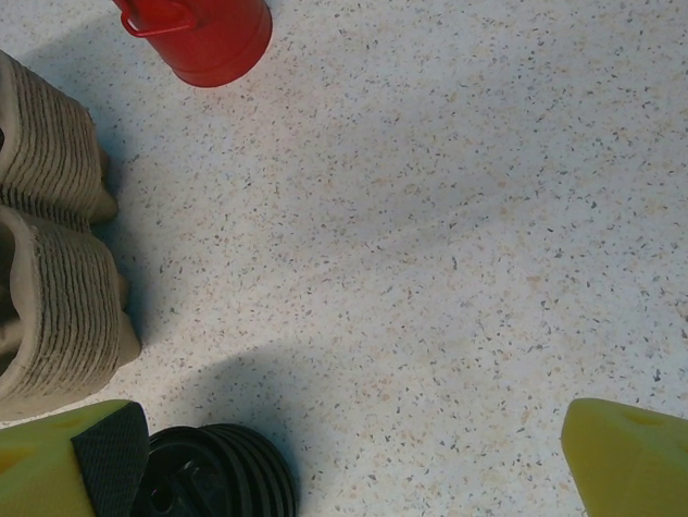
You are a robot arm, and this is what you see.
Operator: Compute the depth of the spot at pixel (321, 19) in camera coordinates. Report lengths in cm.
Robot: 32.3 cm
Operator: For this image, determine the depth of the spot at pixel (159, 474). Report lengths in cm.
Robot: 21.8 cm
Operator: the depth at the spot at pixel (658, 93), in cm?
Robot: 25.3 cm
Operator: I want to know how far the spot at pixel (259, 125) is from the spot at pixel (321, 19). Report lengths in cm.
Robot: 9.6 cm
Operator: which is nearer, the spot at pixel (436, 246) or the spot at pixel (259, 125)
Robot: the spot at pixel (436, 246)
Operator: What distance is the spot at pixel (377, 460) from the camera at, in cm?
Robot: 24.0 cm
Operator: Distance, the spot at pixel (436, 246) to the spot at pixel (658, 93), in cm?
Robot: 16.1 cm
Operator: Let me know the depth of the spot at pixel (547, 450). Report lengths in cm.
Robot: 22.3 cm
